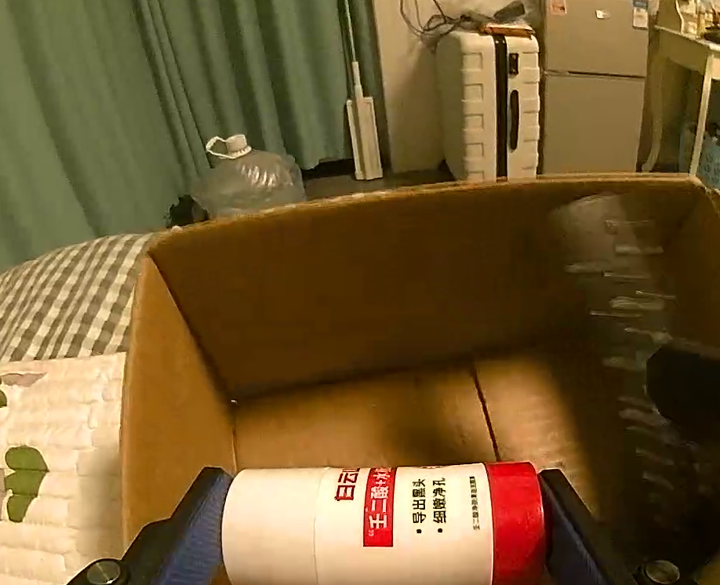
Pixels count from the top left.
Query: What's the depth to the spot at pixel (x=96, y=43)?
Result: 4.3 feet.
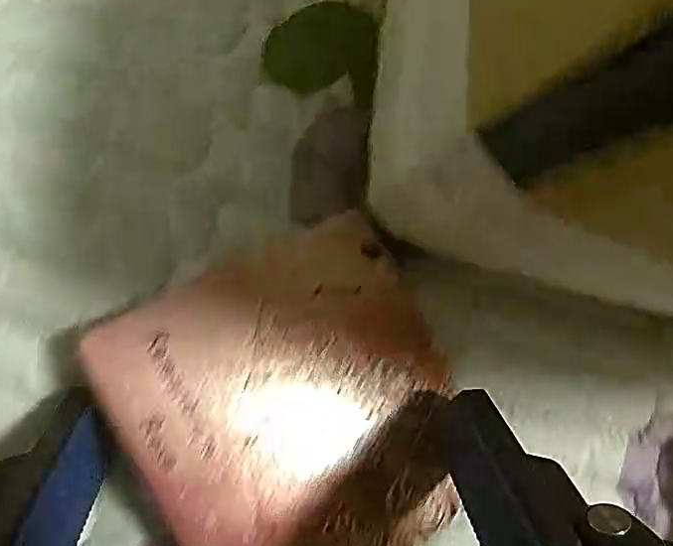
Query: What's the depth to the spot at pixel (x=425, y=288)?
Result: 0.4 feet.
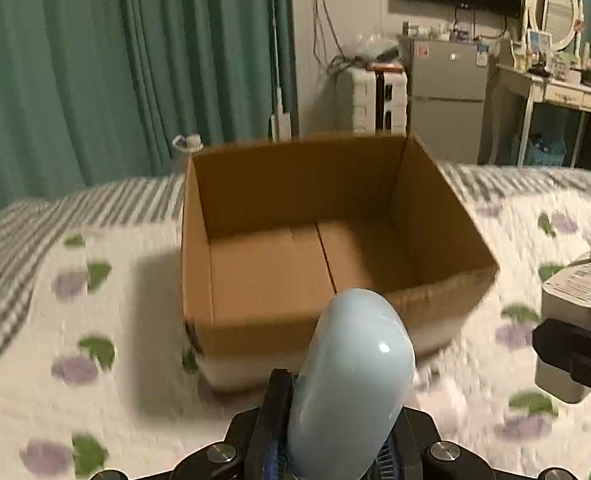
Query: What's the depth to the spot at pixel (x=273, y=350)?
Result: 0.7 feet.
